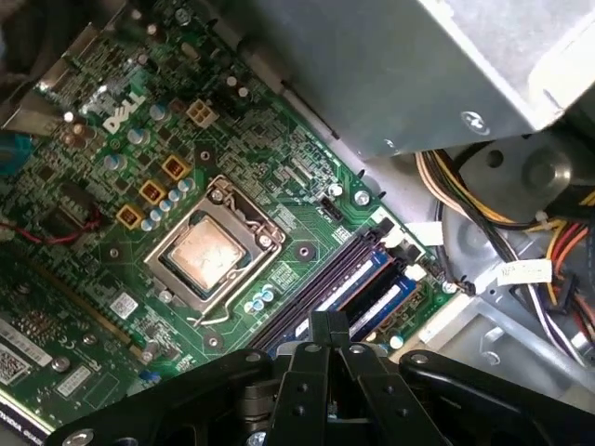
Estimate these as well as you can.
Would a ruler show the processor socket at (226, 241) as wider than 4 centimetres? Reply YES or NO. YES
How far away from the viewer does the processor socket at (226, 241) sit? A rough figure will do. 20 centimetres
